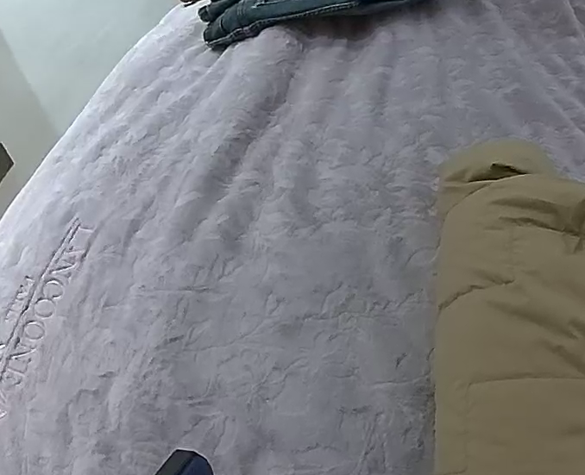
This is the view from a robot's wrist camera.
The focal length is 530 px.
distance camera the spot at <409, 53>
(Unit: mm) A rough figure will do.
Approximately 722 millimetres.

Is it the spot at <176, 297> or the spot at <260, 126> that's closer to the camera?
The spot at <176, 297> is closer.

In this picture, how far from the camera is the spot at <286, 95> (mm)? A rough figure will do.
Looks like 712 millimetres.

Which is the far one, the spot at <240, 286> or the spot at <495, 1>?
The spot at <495, 1> is deeper.

